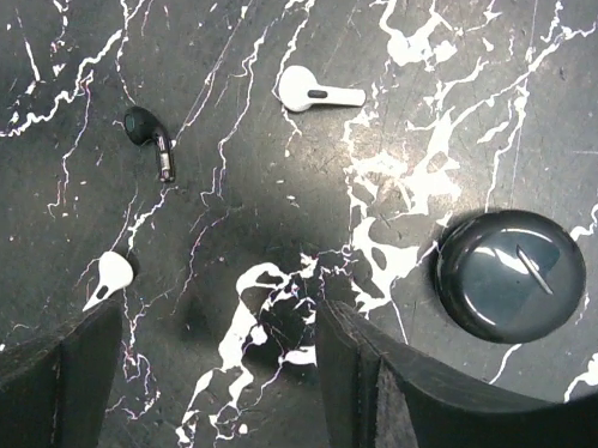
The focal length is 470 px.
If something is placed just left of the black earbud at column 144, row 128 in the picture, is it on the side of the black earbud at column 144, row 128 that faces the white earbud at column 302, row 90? no
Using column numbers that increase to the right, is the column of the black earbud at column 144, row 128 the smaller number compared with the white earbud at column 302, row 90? yes
